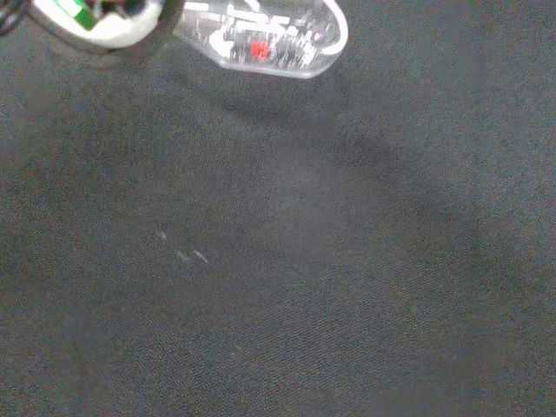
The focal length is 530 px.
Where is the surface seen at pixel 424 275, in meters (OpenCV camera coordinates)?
(0.054, 0.025, 0.198)

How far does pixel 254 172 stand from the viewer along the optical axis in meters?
0.20

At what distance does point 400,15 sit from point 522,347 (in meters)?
0.16

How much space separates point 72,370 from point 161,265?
0.04 meters

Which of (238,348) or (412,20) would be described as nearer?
(238,348)

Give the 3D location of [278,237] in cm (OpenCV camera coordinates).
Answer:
(-0.1, 1.0, 19.3)

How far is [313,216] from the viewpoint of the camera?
0.20 meters

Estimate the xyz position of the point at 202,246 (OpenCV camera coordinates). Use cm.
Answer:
(-2.7, 1.3, 18.7)

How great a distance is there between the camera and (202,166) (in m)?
0.20

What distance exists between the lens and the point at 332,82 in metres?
0.23

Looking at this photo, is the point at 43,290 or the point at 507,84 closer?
the point at 43,290

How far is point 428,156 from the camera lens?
22.2 cm

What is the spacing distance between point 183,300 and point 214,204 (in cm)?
3.7

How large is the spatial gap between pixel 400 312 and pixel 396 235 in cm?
3.0

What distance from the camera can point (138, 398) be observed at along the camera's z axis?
16.3 cm

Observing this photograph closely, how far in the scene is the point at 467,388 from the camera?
0.603ft

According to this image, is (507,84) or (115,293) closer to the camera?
(115,293)

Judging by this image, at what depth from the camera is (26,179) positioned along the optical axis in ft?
0.61

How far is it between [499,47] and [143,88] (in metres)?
0.17

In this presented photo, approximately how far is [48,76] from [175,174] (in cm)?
6.2

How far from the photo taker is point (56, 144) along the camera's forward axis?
19.2 centimetres
